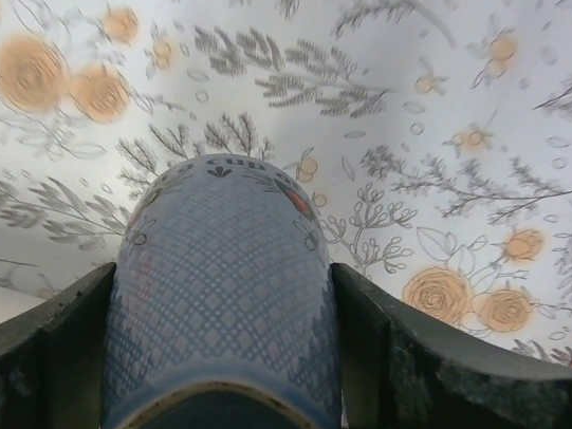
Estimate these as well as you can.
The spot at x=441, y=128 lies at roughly 26cm from the camera.
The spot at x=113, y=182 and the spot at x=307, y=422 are 20cm apart.
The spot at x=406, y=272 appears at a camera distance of 27cm.
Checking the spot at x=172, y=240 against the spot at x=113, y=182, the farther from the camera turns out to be the spot at x=113, y=182.
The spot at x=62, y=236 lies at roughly 25cm from the camera.
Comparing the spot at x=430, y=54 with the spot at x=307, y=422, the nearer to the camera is the spot at x=307, y=422.
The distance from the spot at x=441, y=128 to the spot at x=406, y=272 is 8cm.
